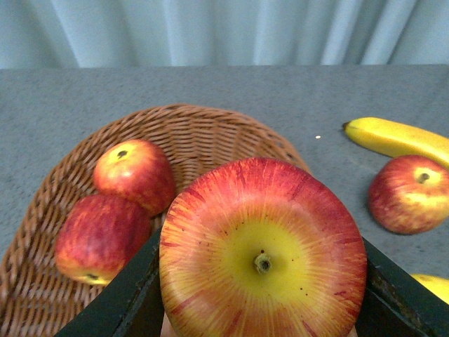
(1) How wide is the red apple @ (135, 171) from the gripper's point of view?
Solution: Around 7.1 cm
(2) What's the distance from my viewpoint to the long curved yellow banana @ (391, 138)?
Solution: Around 32.8 cm
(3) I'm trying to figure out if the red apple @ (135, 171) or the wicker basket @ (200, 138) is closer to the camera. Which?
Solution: The red apple
